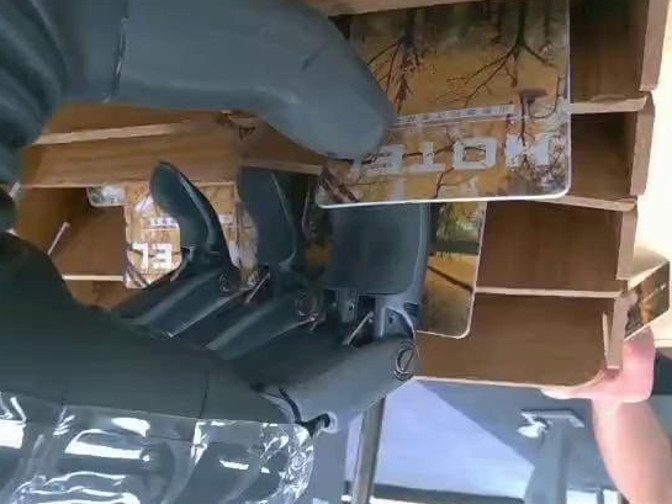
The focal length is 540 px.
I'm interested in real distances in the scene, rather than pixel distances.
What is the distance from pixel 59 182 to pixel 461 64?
13.6 centimetres

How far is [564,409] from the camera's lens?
9.936ft

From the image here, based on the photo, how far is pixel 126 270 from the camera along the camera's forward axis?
0.178 metres

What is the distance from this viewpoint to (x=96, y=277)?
18.6cm

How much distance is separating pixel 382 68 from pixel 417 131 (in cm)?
2.2

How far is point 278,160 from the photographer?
143 millimetres

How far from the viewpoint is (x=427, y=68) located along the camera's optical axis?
0.133m

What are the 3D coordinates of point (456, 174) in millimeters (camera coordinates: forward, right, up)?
(123, 28, 18)

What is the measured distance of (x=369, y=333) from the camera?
0.134m

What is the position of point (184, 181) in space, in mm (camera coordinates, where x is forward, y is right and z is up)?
(154, -43, 20)

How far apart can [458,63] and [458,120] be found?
16mm

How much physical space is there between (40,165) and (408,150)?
135mm

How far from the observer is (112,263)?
186 millimetres

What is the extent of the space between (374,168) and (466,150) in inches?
0.92

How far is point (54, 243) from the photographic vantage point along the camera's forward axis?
0.650ft

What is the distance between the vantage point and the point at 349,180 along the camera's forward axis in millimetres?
135

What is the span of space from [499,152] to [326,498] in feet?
4.183

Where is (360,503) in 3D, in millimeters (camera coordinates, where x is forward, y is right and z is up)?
(1694, 81, -799)
